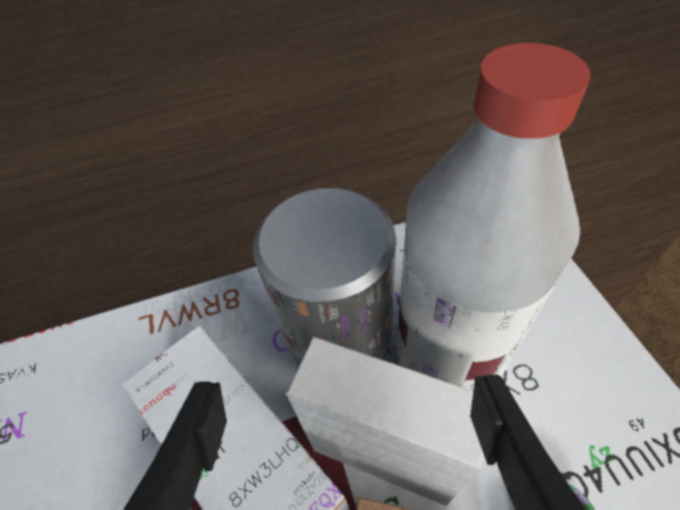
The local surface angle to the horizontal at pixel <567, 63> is 0°.
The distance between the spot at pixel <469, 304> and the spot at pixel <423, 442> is 6 centimeters.
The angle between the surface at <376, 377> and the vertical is 90°.
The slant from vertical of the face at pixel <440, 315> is 0°.
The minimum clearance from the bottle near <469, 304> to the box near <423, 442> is 2 centimeters.
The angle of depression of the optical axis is 53°.
